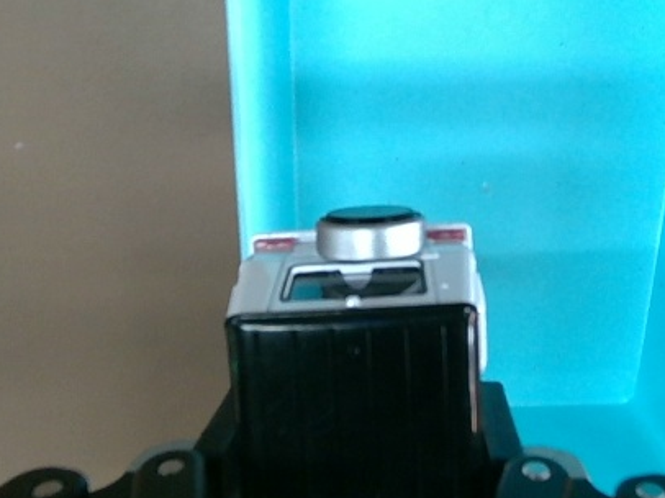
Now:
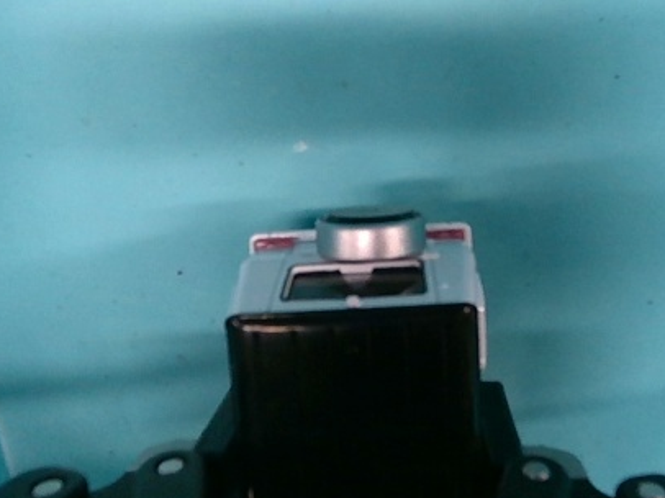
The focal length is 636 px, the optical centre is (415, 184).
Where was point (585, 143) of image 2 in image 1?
[591, 113]
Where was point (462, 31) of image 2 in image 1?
[540, 57]
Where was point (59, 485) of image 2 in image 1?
on the gripper
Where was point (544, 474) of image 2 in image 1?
on the gripper
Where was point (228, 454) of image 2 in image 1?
on the gripper
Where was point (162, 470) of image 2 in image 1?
on the gripper
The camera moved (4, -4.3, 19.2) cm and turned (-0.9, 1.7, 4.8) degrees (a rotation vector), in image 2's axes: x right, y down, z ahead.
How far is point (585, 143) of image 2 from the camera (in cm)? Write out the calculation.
Match in image 1: (591, 113)
Lens distortion: small
Without the rotation = (591, 113) rotated by (0.9, -1.7, -4.8) degrees = (564, 90)
Parallax in y = 90 - 143 = -53 px
Pixels from centre = 90 - 184 = -94 px
Depth = (focal length · move down - pixels from centre · move ahead) / parallax = (636 · (-4.3) - (-94) · 19.2) / (-53) = (-2734.8 - (-1804.8)) / (-53) = -930 / (-53) = 17.5 cm
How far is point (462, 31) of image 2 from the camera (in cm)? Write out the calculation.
Match in image 1: (540, 57)
Lens distortion: small
Without the rotation = (540, 57) rotated by (0.9, -1.7, -4.8) degrees = (509, 38)
Parallax in x = 509 - 462 = 47 px
Pixels from centre = 509 - 415 = 94 px
Depth = (focal length · move right - pixels from centre · move ahead) / parallax = (636 · 4 - 94 · 19.2) / 47 = (2544 - 1804.8) / 47 = 739.2 / 47 = 15.7 cm
